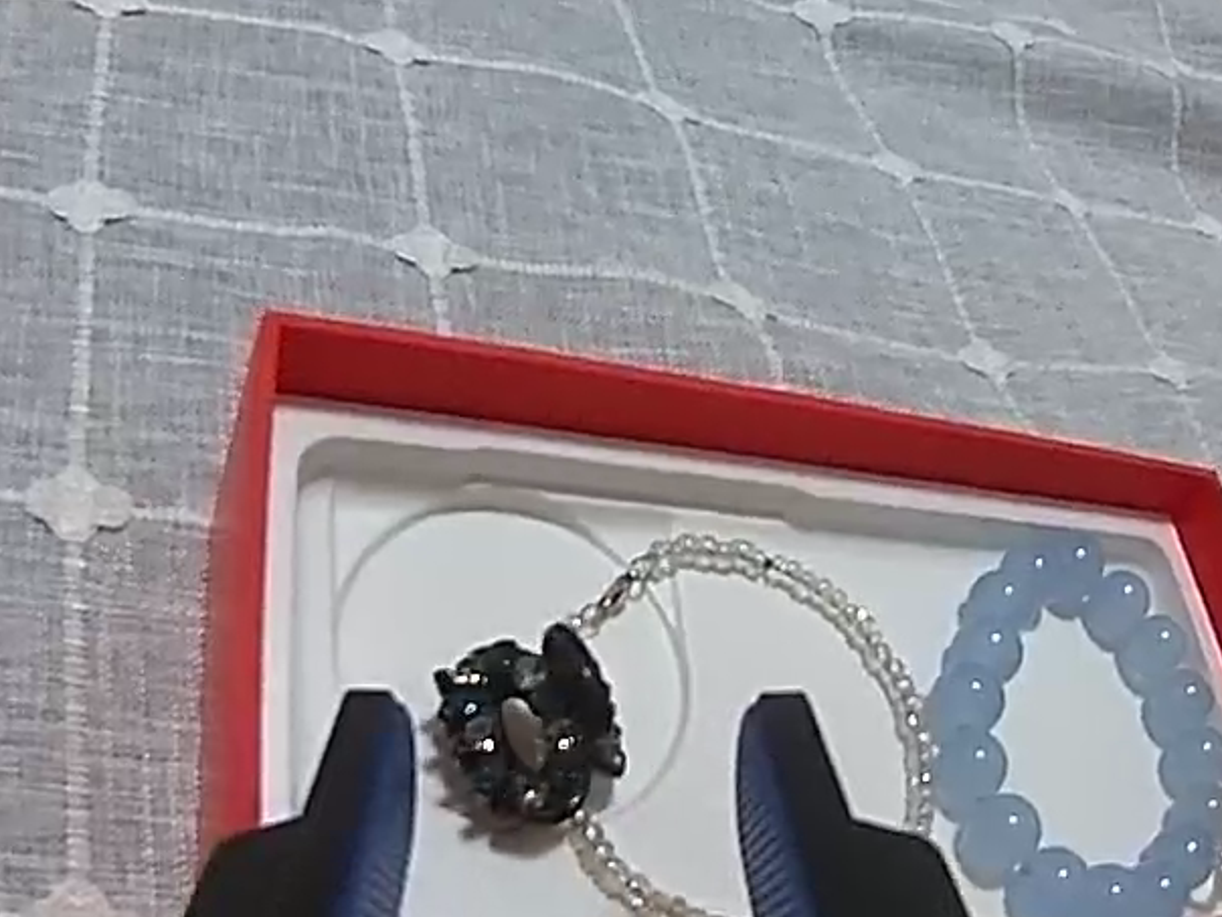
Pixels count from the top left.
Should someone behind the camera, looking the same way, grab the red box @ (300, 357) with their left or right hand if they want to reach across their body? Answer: Right.
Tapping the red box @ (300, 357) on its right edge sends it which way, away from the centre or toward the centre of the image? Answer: Away from the centre.
